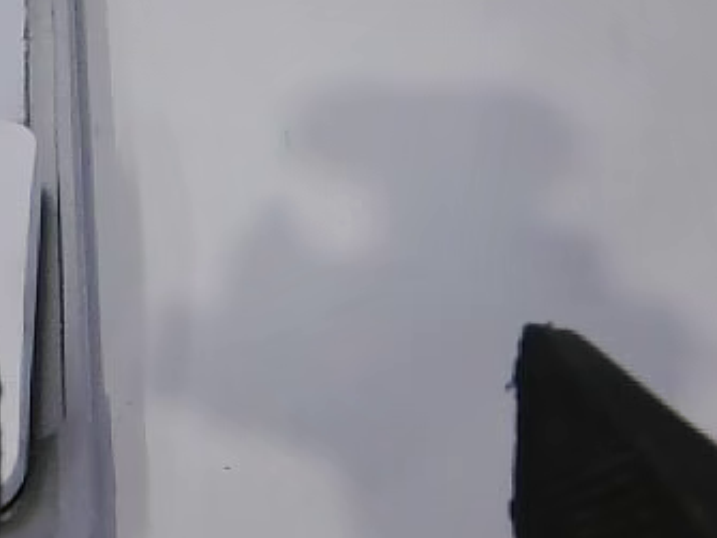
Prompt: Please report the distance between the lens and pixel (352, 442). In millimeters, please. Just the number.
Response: 333

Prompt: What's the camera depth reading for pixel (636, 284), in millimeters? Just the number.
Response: 369

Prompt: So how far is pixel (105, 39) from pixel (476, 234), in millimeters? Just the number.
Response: 170

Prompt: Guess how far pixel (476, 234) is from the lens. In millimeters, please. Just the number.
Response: 376

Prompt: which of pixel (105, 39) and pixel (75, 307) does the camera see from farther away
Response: pixel (105, 39)

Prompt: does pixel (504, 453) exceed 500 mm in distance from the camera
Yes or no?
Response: no

